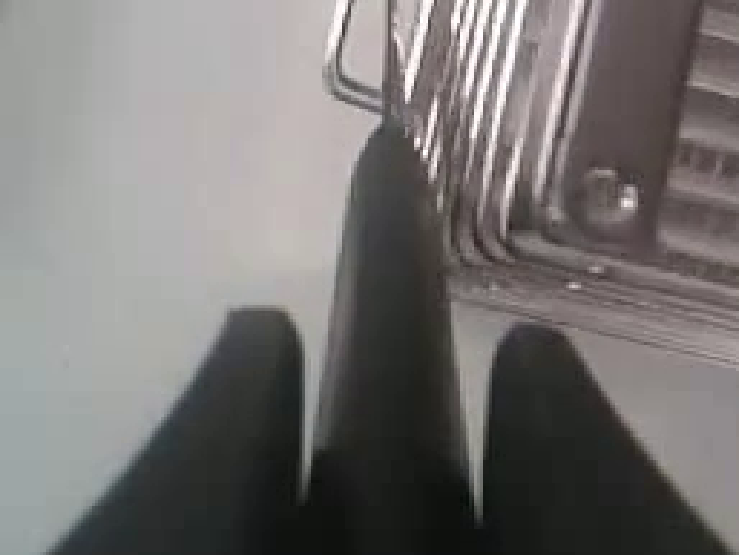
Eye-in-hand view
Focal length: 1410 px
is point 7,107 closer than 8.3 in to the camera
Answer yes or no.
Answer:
no
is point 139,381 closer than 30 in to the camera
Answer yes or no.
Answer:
yes
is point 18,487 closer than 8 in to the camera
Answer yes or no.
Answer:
no
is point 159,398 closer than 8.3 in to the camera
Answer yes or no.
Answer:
no
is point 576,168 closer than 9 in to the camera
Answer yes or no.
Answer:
yes
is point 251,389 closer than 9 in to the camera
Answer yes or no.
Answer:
yes
